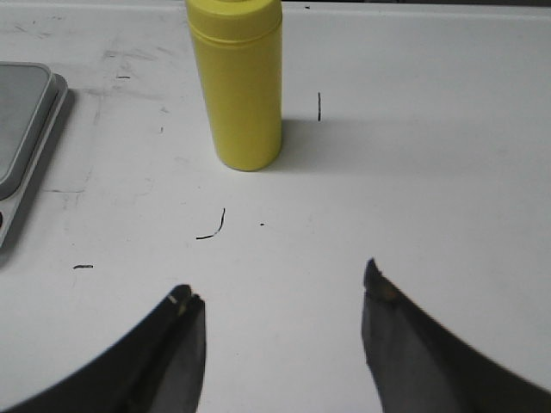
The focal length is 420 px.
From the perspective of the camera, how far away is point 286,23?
488 millimetres

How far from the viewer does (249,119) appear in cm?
31.9

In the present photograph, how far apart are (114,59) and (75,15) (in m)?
0.096

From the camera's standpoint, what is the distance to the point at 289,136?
405 mm

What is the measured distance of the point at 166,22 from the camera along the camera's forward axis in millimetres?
489

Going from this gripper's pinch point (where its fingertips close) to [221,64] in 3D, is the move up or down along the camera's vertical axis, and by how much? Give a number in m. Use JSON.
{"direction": "up", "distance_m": 0.116}

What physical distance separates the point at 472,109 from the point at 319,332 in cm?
26.8

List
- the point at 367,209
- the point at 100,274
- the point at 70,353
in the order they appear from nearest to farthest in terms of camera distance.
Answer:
the point at 70,353 → the point at 100,274 → the point at 367,209

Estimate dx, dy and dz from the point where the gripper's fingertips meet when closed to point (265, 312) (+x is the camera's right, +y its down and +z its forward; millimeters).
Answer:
(-8, 55, 201)

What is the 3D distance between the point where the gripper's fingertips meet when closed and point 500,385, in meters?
0.060

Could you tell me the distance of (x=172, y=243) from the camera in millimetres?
348

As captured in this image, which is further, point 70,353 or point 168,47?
point 168,47

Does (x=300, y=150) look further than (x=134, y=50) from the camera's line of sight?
No

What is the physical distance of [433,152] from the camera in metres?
0.392

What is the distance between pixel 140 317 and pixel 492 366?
0.287 meters

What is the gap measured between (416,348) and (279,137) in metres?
0.308

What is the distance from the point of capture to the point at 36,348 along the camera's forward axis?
30.7cm

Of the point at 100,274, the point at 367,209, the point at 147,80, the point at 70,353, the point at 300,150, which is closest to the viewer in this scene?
the point at 70,353

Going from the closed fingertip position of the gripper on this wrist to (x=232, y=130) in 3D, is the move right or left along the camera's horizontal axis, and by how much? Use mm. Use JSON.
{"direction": "left", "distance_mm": 34}

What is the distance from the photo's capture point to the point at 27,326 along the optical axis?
0.315 meters

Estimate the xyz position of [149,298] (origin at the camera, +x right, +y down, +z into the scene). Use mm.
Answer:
(-94, 78, 325)

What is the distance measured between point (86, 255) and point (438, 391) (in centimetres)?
32.9

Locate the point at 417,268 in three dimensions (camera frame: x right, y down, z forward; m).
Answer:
(0.113, 0.056, 0.334)

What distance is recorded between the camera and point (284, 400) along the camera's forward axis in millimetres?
287

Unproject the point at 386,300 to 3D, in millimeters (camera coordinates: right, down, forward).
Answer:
(26, 24, 97)

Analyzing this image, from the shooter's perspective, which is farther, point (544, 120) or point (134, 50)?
point (134, 50)

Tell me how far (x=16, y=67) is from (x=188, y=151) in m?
0.181
